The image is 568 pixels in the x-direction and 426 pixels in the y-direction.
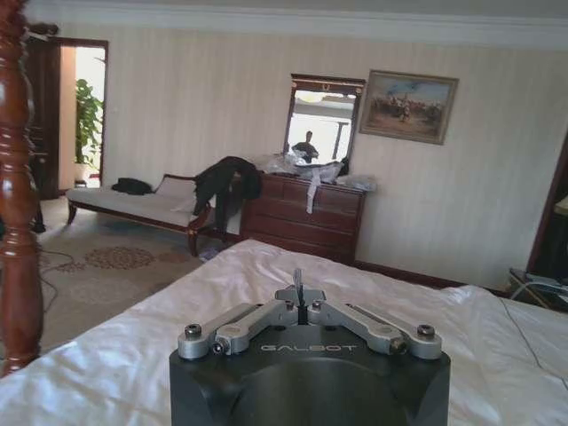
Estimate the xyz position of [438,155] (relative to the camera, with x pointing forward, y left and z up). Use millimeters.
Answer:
(3357, -1540, 583)

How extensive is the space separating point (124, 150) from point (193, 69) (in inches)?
53.24

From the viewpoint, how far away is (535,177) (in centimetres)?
314.8

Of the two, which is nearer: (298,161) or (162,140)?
(298,161)

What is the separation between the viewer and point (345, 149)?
3.554 meters

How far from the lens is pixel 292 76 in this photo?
3.557 meters

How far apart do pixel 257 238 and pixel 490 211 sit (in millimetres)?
2258

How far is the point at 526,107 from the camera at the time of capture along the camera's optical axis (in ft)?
10.137

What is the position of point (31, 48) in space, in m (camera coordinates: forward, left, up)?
(4.139, 2.993, 2.018)

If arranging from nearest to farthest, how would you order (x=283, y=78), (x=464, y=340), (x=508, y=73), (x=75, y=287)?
(x=464, y=340) → (x=75, y=287) → (x=508, y=73) → (x=283, y=78)

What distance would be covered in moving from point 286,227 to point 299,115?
1194 millimetres

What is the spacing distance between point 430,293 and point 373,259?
82.79 inches

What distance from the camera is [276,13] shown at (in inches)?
140.50

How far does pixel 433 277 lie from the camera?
139.30 inches

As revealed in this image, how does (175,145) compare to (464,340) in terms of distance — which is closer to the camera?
(464,340)

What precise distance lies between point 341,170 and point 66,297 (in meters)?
2.523

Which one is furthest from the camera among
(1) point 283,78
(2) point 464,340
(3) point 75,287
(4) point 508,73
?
(1) point 283,78

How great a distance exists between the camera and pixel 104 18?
13.739 ft

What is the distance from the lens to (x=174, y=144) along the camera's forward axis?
13.634 ft

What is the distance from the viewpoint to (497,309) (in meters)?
1.333

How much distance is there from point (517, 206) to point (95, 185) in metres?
5.809

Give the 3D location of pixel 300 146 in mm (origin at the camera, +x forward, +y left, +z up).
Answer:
(3672, -214, 728)
